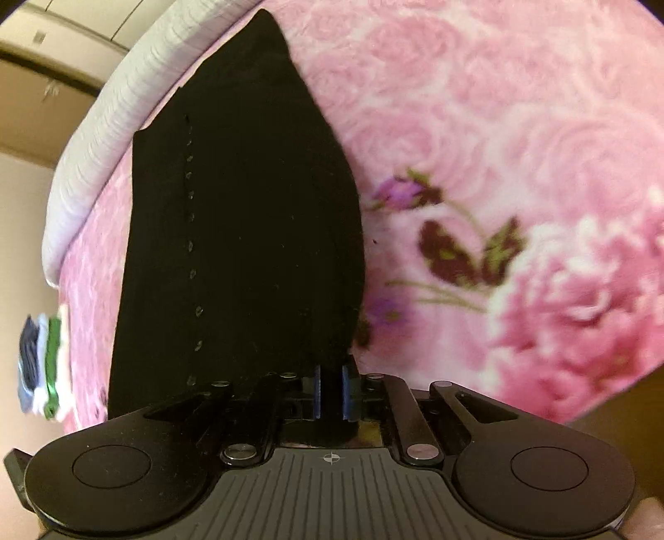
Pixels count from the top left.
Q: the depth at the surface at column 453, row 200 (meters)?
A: I'd estimate 0.187 meters.
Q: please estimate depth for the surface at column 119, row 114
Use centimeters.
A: 53.5 centimeters or so.
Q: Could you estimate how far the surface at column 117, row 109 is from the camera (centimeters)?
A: Depth: 53.2 centimeters.
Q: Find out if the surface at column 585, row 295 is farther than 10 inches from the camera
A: No
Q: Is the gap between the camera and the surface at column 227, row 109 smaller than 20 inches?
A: Yes
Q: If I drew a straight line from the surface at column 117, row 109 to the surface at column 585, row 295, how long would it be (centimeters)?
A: I'd say 90.2 centimeters.
